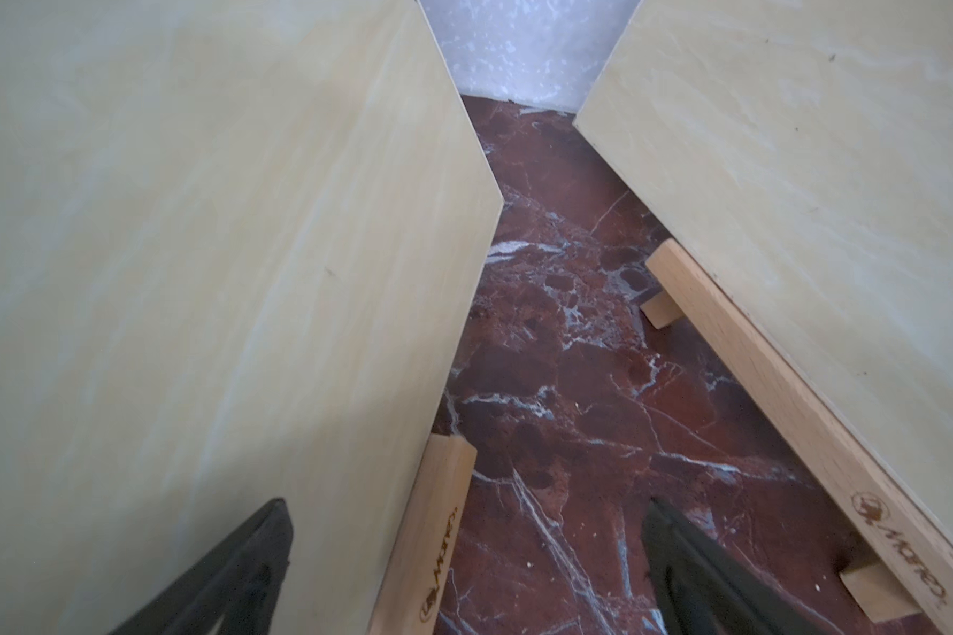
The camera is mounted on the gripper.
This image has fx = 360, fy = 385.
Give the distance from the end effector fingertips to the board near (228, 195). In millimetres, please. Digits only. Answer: 96
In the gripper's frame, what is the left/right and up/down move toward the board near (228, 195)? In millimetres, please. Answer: left 57 / up 72
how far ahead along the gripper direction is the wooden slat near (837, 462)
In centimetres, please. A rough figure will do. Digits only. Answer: 5
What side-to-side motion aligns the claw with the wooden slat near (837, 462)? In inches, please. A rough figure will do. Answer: right 6
